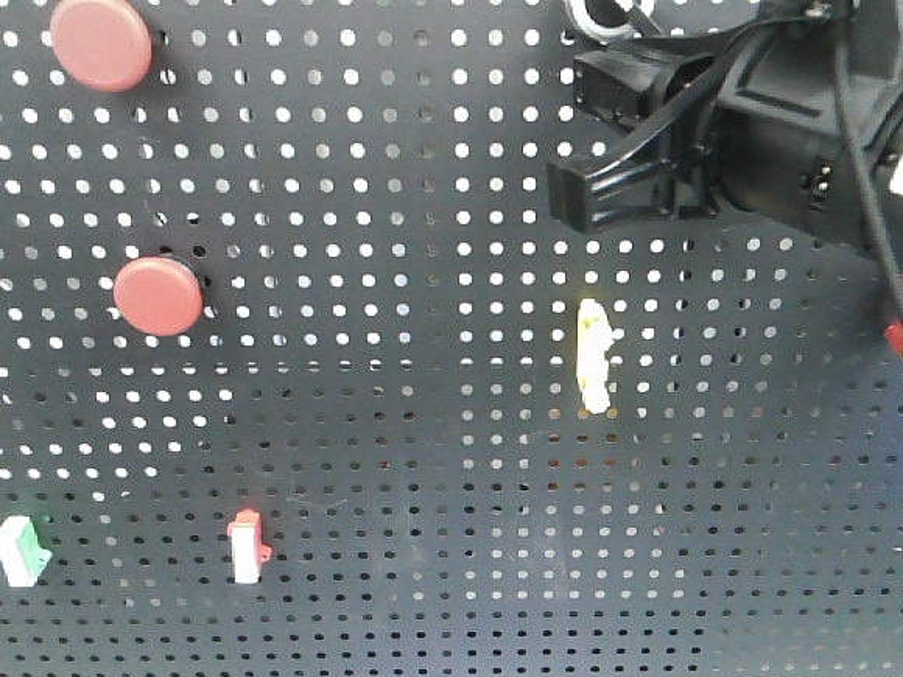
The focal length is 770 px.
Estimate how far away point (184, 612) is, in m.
0.47
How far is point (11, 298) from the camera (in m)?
0.38
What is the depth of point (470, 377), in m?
0.41
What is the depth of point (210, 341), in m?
0.39
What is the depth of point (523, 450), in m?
0.43
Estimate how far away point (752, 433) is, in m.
0.42
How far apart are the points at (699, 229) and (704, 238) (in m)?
0.005
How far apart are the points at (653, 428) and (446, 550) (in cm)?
14.2
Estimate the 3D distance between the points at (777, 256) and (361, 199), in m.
0.21
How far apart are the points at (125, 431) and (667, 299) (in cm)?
29.7
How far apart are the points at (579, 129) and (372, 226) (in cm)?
10.7
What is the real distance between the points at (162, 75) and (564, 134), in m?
0.18
